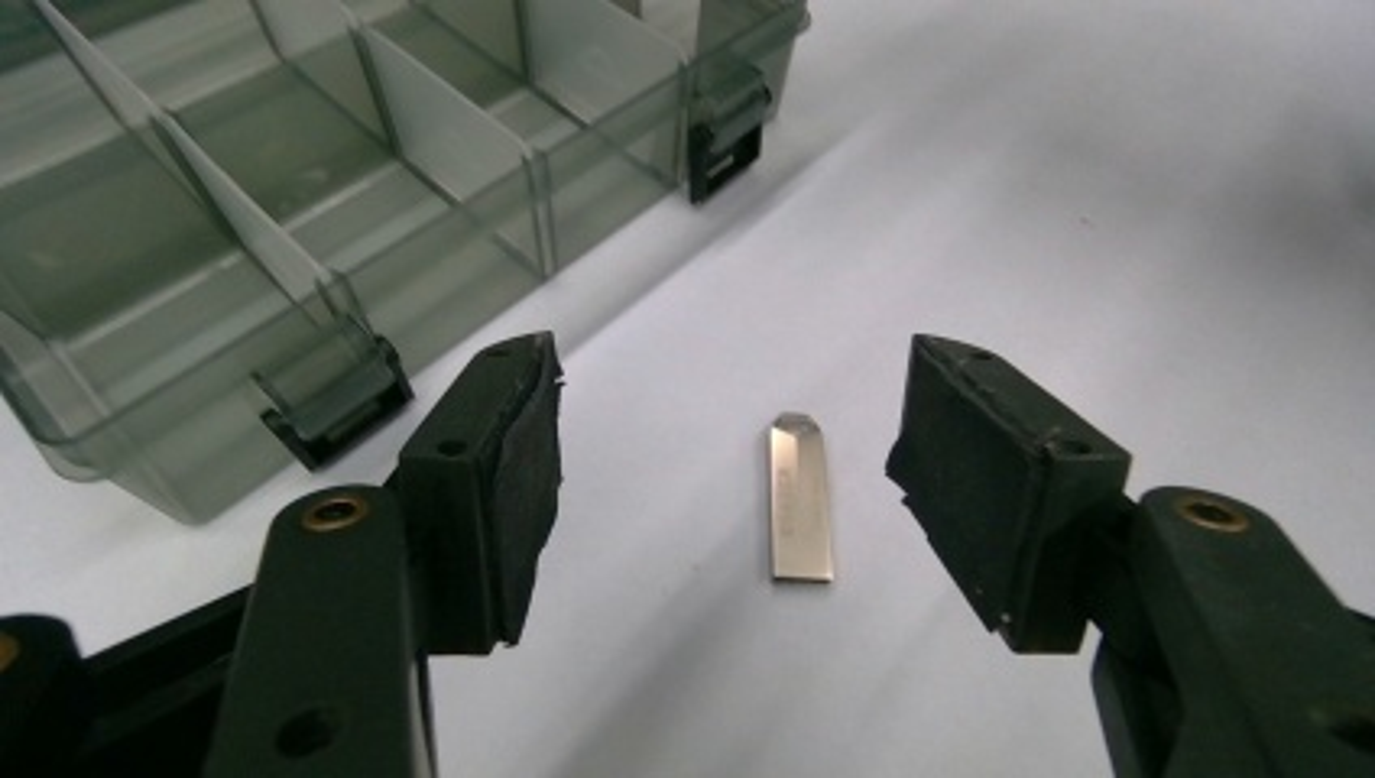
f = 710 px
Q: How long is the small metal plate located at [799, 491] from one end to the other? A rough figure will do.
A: 4 centimeters.
